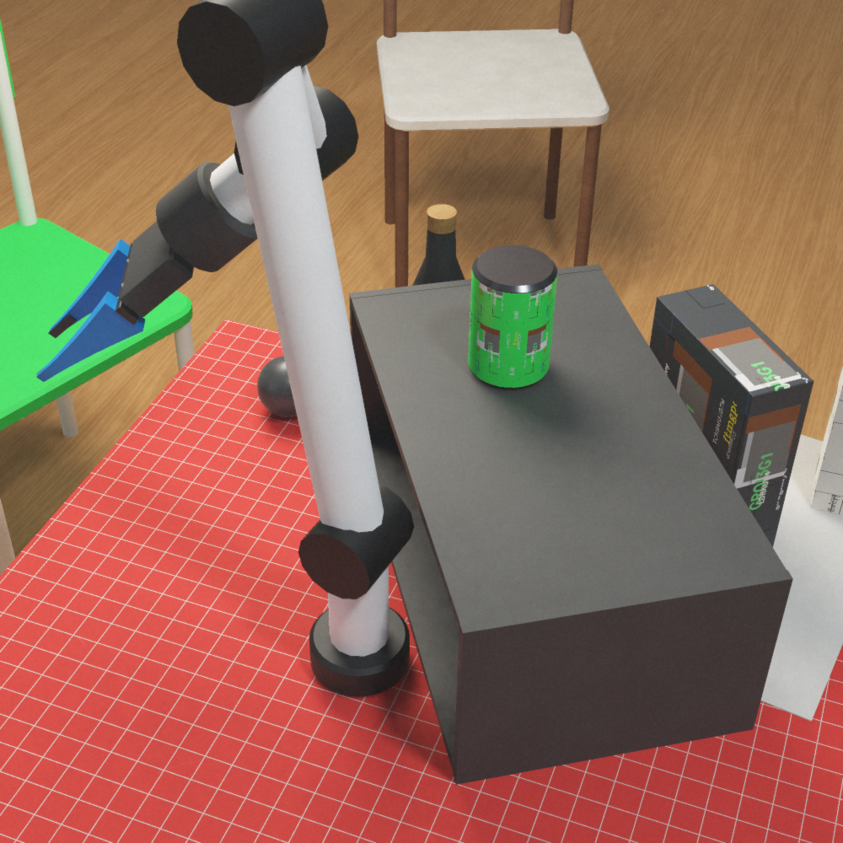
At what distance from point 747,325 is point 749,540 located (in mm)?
243

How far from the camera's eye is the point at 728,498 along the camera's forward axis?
108.3 centimetres

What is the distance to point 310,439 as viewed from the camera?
3.302ft

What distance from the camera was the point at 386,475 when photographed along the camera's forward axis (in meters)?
1.360

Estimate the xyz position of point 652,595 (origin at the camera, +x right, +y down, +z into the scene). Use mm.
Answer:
(173, 130, 997)

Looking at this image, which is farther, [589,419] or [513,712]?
[589,419]

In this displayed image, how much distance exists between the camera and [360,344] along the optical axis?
1.341m

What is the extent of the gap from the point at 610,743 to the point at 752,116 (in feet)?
9.321

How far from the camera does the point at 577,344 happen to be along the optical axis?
1249 millimetres

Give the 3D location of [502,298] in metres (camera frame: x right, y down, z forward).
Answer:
(0.069, -0.104, 1.130)

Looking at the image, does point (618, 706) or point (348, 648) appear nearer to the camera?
point (618, 706)

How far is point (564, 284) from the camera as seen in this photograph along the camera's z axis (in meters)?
1.328

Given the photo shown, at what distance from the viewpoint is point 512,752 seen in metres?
1.070

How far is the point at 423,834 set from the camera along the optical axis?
1.043 m

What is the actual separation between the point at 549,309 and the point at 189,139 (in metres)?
2.507

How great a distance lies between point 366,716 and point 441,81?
1821 mm

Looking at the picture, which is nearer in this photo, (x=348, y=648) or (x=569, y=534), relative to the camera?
(x=569, y=534)

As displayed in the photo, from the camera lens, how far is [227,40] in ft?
2.682

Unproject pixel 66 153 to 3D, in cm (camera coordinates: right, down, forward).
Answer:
(-90.9, -68.7, 340.4)

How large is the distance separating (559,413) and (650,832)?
356 millimetres

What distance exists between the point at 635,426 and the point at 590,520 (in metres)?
0.129
